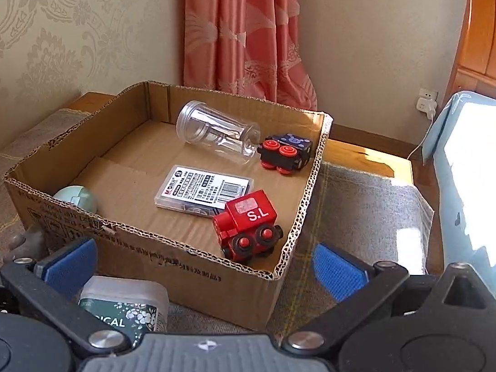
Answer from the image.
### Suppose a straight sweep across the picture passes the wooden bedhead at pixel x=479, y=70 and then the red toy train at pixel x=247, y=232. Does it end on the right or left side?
left

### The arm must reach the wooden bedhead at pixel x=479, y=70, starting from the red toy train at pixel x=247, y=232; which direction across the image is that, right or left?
right

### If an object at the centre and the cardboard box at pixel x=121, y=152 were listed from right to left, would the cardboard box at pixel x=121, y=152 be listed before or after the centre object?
after

